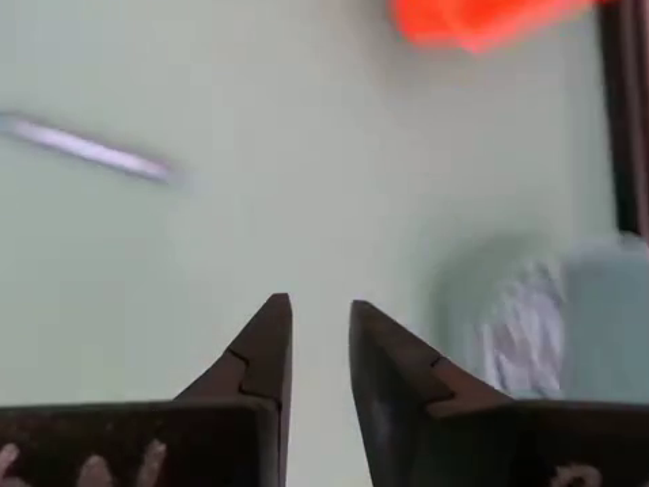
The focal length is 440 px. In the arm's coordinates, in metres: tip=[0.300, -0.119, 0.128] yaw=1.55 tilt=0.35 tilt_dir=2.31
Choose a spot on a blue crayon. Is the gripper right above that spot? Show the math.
Blue crayon: at (75, 140)
Going straight down, the gripper lands at: (248, 256)
Error right in the picture: about -0.077 m
Error up in the picture: about 0.054 m
Picture right, in the arm's axes = (cos(yaw), sin(yaw)) = (cos(1.55), sin(1.55)) = (0.021, 1.000)
Picture up, in the arm's axes = (-sin(yaw), cos(yaw)) = (-1.000, 0.021)
Move = error right * picture right + error up * picture up = -0.077 * (0.021, 1.000) + 0.054 * (-1.000, 0.021) = (-0.056, -0.076) m
New position = tip + move = (0.300, -0.119) + (-0.056, -0.076) = (0.244, -0.195) m
Distance to move = sqrt((-0.056)^2 + (-0.076)^2) = 0.094 m
Lined up (within 0.02 m)? 0.094 >= 0.02, so no
